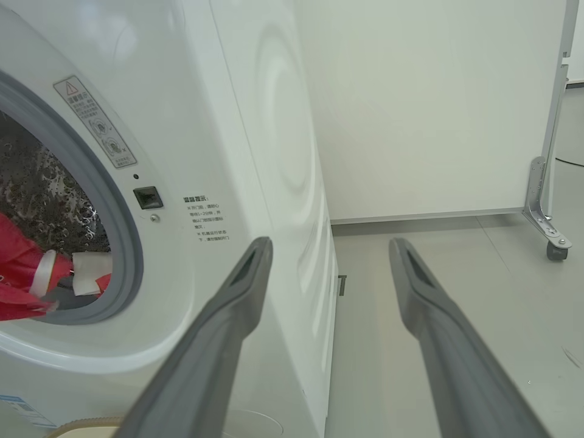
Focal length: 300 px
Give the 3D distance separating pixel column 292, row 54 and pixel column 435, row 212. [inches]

26 in.

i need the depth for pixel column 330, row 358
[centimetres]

60 cm.

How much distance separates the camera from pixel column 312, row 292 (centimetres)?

51 cm.

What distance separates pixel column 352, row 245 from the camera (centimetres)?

103 cm.

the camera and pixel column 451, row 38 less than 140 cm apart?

Yes.

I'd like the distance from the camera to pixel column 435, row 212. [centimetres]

93 cm.

